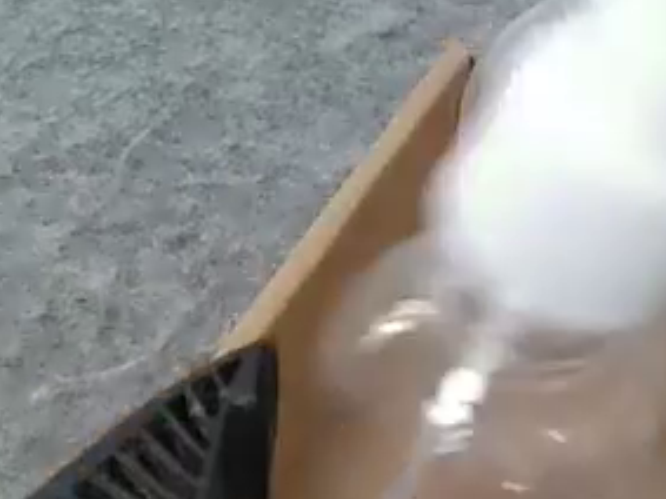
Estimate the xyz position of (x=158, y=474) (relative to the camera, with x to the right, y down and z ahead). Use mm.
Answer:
(-16, 21, 102)

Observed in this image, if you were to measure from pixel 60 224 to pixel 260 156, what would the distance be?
0.163ft

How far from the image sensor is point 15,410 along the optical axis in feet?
0.719

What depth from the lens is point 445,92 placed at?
0.665 ft

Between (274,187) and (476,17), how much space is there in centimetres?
8.6

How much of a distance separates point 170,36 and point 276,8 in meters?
0.031

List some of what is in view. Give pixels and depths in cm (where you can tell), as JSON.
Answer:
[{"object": "bottle", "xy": [502, 349]}, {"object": "cardboard box", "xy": [344, 217], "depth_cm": 18.1}]

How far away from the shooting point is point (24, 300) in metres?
0.237

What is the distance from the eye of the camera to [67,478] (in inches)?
3.87

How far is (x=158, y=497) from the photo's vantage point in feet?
0.320

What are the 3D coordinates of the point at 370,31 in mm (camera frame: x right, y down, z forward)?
(11, -61, 295)

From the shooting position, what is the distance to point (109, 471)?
10.0cm

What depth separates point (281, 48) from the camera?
0.291 metres

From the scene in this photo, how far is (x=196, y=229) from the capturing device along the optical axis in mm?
249

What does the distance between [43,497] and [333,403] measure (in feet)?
0.356
